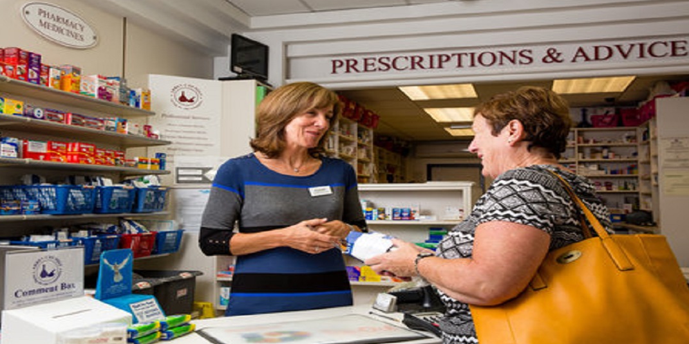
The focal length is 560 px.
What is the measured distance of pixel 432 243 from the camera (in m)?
4.82

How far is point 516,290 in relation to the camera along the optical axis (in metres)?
1.23

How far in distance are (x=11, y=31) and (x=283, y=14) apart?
8.70ft

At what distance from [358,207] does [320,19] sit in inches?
148

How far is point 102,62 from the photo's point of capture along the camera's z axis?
15.5ft

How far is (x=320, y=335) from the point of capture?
5.23 feet

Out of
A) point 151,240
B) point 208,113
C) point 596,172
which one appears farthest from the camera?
point 596,172

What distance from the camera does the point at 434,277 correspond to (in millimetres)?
1366

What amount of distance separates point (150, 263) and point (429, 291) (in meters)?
3.70

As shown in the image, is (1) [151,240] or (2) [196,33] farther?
(2) [196,33]

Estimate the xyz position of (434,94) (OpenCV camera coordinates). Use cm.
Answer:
(144, -124, 892)

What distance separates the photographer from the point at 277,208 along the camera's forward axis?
7.11 feet

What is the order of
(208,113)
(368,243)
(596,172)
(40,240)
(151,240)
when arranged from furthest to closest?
(596,172) > (208,113) > (151,240) > (40,240) > (368,243)

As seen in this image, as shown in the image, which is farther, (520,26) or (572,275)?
(520,26)

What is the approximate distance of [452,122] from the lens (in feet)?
40.7

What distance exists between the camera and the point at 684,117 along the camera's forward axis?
284 inches

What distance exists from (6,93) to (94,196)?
2.94 feet

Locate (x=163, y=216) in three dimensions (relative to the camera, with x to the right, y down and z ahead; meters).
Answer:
(-1.66, 0.41, 5.13)

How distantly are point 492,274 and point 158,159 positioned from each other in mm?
3988

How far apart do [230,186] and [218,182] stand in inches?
1.9

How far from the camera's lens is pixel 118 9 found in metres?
4.70

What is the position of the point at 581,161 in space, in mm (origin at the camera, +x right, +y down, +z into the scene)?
(4121, -179, 9702)
